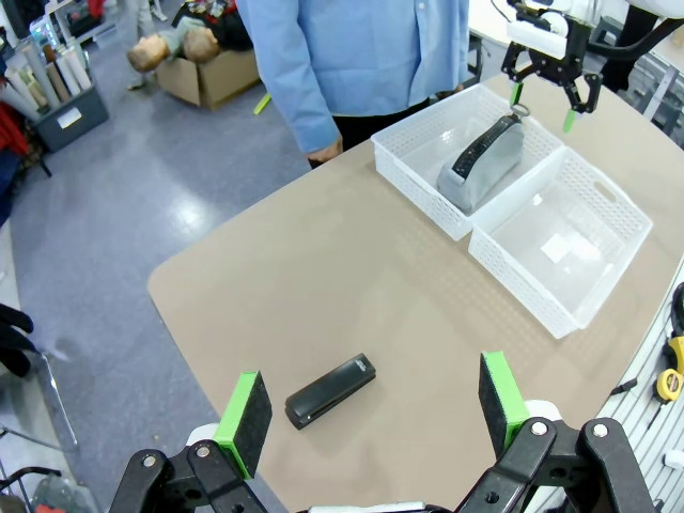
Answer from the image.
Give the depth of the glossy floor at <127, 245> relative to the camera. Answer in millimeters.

1691 mm

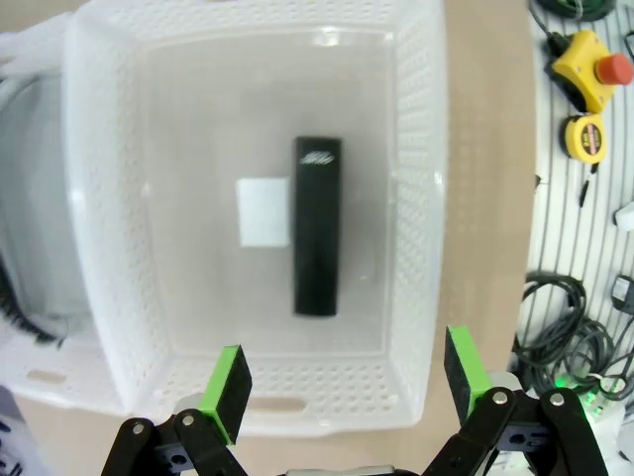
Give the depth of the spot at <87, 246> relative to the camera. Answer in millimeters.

191 mm

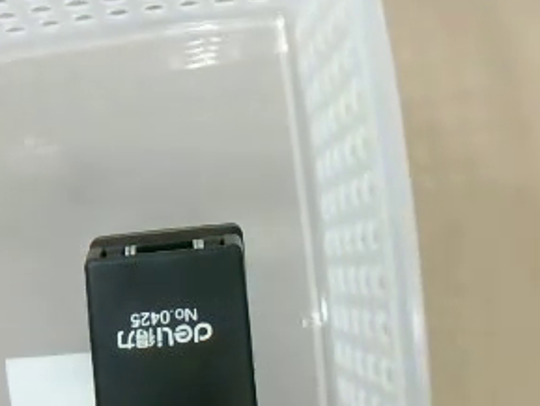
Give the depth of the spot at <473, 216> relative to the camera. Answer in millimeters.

242 mm

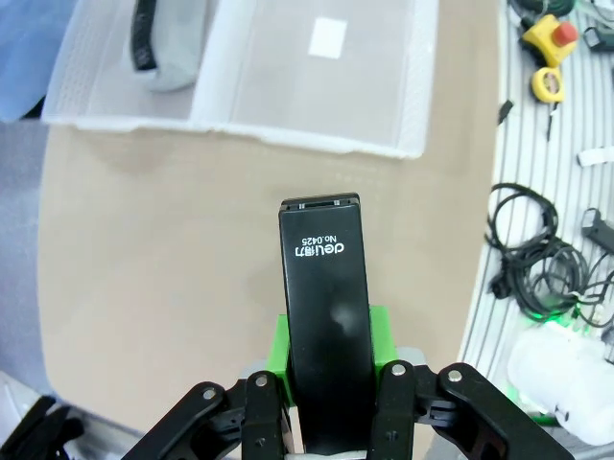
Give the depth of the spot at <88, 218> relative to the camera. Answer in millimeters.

394 mm

